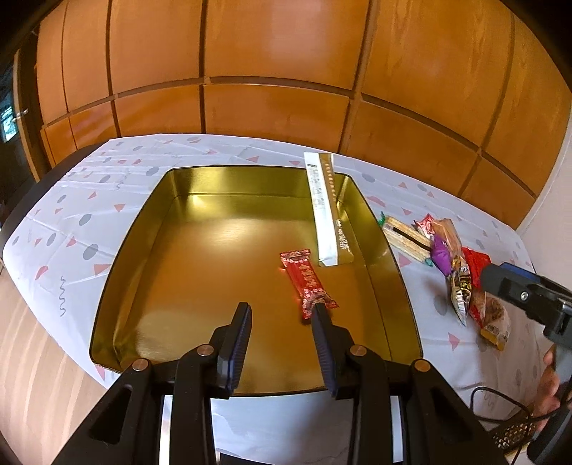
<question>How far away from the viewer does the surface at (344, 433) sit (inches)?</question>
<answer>It's 6 in away.</answer>
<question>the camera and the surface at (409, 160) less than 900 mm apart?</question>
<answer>yes</answer>
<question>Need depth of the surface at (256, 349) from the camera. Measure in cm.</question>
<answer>That's 19 cm.</answer>
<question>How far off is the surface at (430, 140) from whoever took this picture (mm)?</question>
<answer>About 408 mm.</answer>
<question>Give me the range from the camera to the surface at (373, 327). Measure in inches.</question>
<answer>Somewhere near 8 in.</answer>
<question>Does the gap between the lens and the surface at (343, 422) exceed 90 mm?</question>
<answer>yes</answer>
